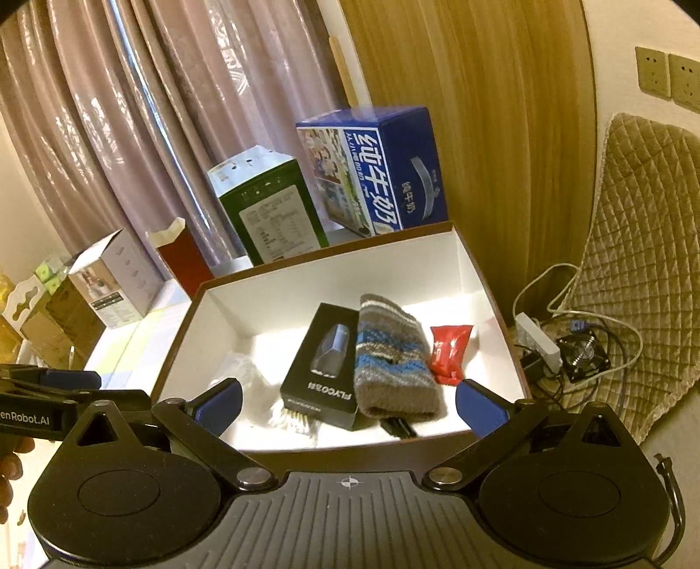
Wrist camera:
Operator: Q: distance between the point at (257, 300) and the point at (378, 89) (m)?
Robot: Approximately 0.406 m.
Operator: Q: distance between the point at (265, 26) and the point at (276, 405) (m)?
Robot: Approximately 1.392 m.
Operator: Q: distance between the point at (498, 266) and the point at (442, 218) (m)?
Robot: Approximately 0.329 m.
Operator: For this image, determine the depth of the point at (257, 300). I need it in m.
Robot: Approximately 0.438 m.
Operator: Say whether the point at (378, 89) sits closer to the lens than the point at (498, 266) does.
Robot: Yes.
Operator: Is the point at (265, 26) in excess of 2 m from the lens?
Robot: No.
